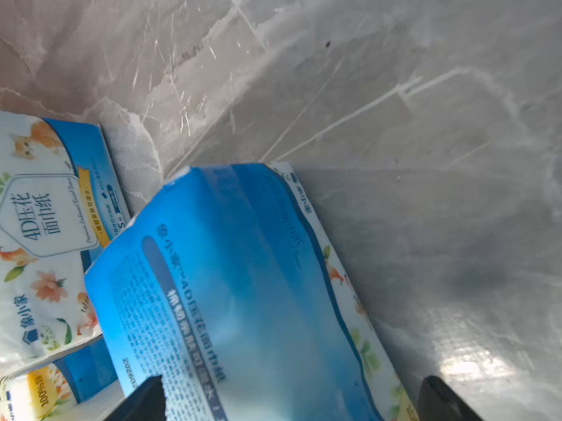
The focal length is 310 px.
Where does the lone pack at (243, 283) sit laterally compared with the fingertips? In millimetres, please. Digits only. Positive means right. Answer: -16
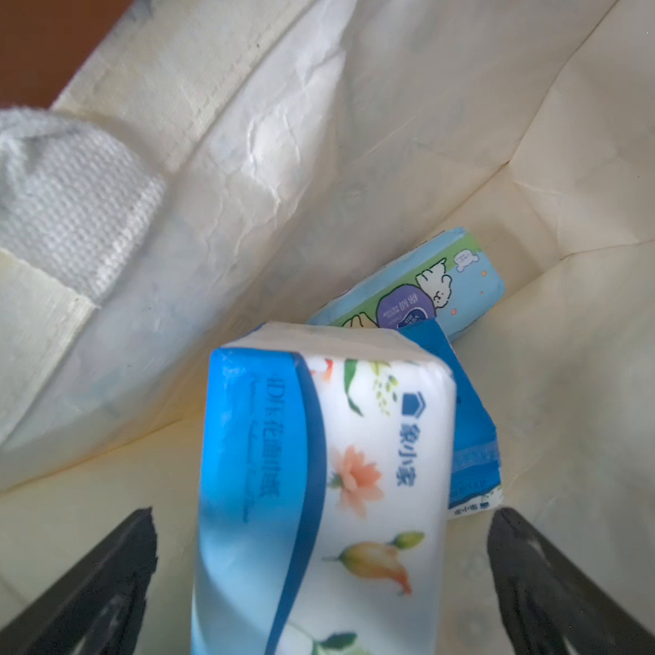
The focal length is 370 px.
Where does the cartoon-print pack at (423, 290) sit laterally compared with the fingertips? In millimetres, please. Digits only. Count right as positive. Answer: 71
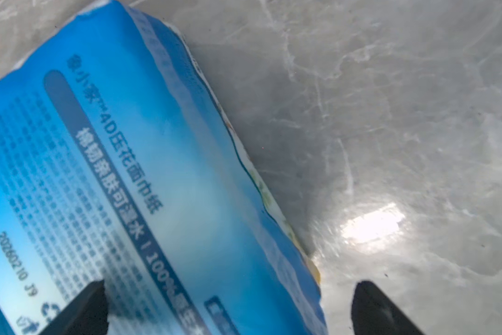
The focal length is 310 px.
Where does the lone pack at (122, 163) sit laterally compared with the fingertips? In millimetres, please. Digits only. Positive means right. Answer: -34
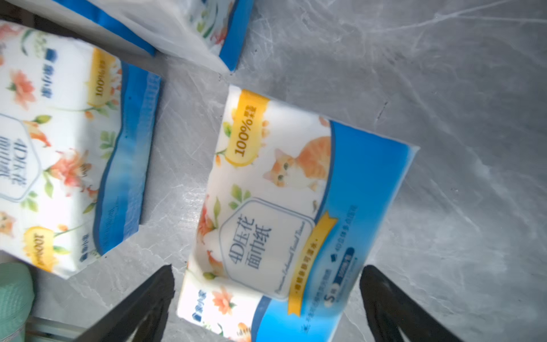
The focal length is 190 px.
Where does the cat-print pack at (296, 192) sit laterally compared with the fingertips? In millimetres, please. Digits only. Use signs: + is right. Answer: 11
